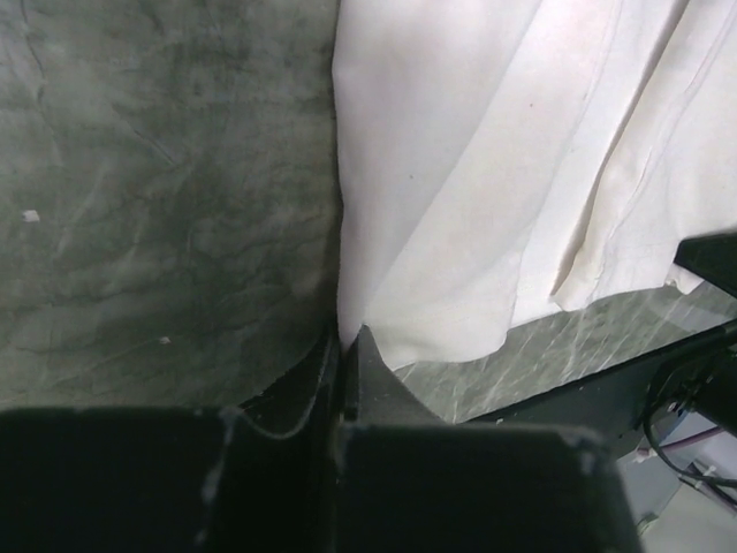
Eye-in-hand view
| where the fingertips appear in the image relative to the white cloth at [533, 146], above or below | below |
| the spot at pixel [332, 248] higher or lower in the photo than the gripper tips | higher |
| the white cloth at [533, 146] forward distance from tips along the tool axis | 4.8 centimeters |
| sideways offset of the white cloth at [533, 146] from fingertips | 6.0 centimeters right |
